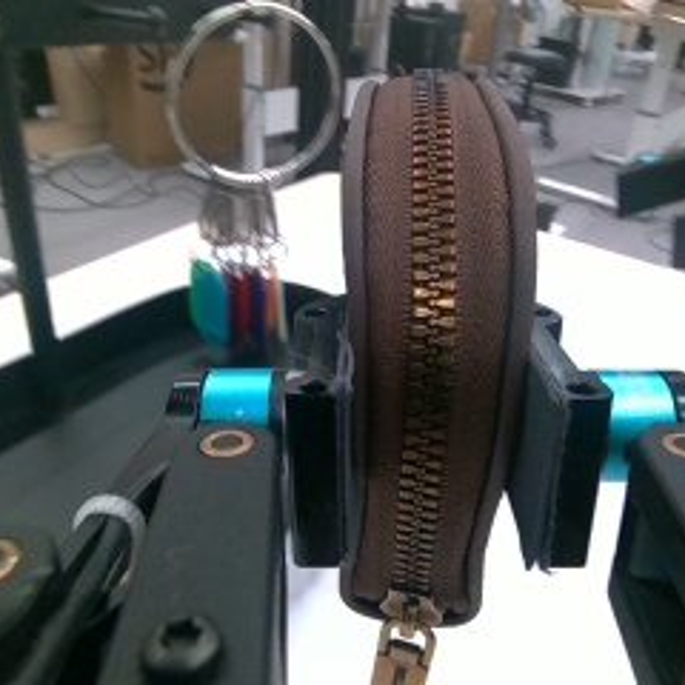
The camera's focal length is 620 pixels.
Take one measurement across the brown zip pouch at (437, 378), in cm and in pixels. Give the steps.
True size ≈ 8.6 cm
Edge pixels: (436, 626), (440, 70)
Size in the image = √((440 - 436)² + (626 - 70)²) = 556 px
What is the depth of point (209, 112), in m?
2.508
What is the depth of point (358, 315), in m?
0.083
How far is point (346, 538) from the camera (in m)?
0.089
